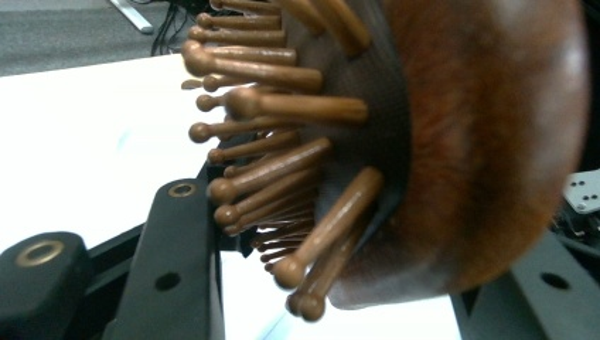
The depth of the spot at pixel (166, 142) exceeds that of the spot at pixel (228, 306) by 3 inches.
The distance from the camera to the spot at pixel (96, 149) is 13 inches.
The spot at pixel (65, 159) is at a depth of 12 inches.
Along the camera's viewing axis, the spot at pixel (156, 82) is 16 inches out.
Depth comparison of the spot at pixel (344, 111) and the spot at pixel (89, 57): the farther is the spot at pixel (89, 57).
The Euclidean distance from the spot at pixel (228, 306) to the spot at pixel (65, 159) measures 8 inches.
The direct distance between the spot at pixel (156, 82) and the spot at pixel (344, 111) works out to 17 inches.
distance from the spot at pixel (89, 57) to the spot at pixel (96, 149) is roughly 49 inches
